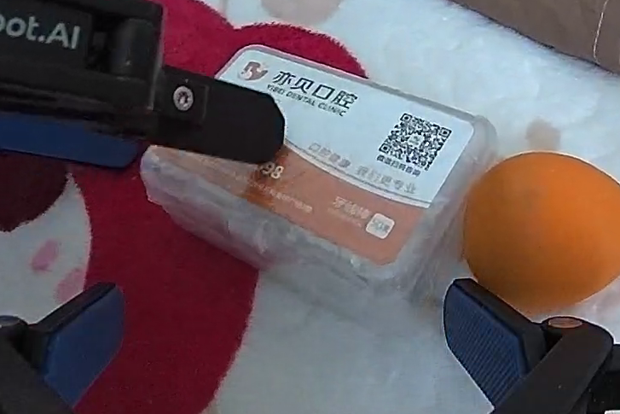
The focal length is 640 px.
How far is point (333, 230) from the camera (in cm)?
15.3
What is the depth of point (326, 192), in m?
0.160
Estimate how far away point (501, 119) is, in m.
0.195
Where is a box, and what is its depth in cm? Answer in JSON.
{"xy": [356, 206], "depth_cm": 15.5}
